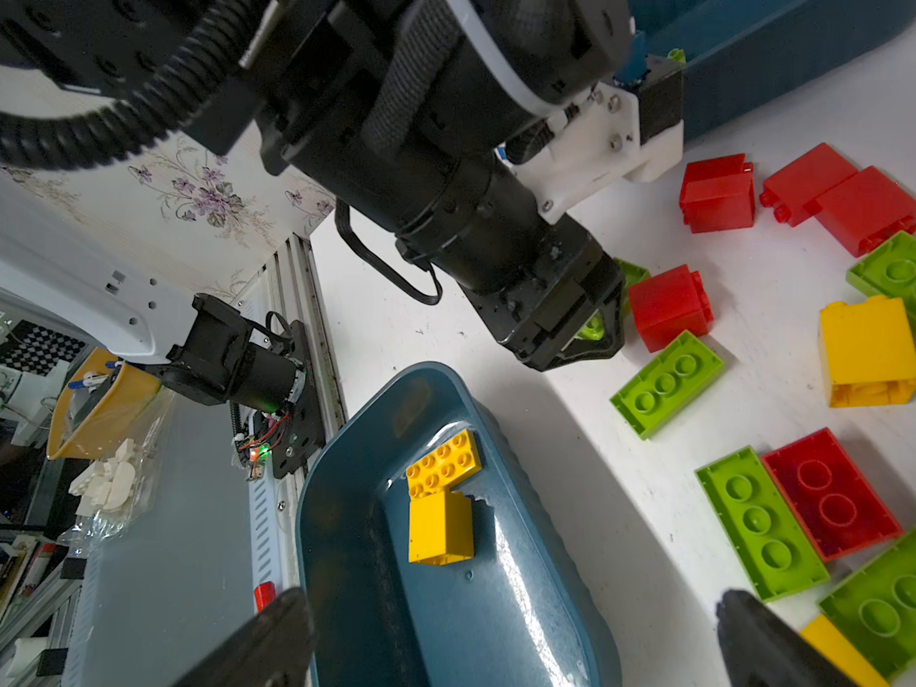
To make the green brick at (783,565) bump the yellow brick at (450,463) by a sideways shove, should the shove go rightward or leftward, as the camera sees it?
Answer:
leftward
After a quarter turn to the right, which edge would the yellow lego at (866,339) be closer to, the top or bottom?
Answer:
bottom
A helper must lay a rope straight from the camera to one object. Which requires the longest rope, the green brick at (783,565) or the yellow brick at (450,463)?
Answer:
the yellow brick
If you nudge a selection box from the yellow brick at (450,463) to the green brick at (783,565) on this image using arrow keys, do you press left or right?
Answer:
right
